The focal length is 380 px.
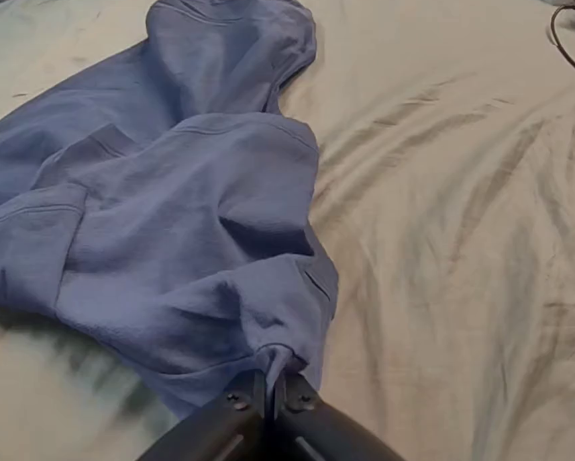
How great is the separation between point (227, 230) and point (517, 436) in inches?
6.45

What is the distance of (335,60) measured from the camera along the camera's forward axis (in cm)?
31.7

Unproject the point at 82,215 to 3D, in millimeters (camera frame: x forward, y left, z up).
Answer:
(196, 116, 8)

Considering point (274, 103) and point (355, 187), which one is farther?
point (274, 103)

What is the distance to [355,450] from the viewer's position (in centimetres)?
7.1

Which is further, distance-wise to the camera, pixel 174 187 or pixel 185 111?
pixel 185 111

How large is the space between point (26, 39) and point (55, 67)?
22.9 cm

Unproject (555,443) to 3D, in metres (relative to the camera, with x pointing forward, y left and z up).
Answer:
(0.127, -0.121, -0.096)

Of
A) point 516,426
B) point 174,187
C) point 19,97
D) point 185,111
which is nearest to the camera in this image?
point 516,426

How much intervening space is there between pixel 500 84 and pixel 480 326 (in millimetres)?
221

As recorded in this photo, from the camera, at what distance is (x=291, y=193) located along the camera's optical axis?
191mm

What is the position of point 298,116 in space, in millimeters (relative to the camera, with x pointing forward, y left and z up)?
(270, -9, 83)

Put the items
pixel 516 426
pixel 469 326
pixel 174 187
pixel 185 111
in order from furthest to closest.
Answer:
pixel 185 111
pixel 174 187
pixel 469 326
pixel 516 426

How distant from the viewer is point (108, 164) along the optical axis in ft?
0.731

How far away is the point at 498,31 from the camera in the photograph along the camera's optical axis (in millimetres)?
337

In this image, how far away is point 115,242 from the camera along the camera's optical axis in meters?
0.181

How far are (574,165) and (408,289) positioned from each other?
16.5 centimetres

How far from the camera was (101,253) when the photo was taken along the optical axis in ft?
0.591

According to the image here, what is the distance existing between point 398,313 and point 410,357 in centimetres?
2.3

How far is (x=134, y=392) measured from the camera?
160 mm

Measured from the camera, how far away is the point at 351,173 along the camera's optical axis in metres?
0.232

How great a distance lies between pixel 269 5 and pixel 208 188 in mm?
237

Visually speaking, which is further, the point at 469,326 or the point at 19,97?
the point at 19,97
